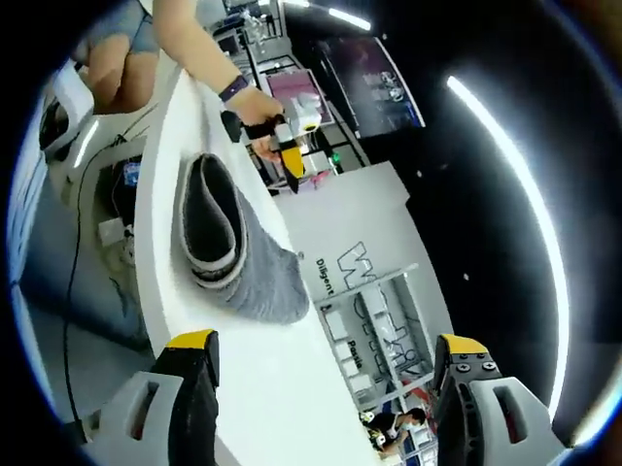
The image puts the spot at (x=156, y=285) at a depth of ten centimetres.
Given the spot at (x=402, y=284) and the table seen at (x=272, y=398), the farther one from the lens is the spot at (x=402, y=284).
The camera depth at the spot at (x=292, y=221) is two hundred ninety-four centimetres.
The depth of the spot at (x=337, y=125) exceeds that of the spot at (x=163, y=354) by three hundred eighty-four centimetres.
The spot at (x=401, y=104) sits seventy-one centimetres from the camera.
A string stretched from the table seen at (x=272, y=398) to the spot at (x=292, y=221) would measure two hundred eighty-four centimetres.
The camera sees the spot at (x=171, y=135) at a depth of fifteen centimetres.
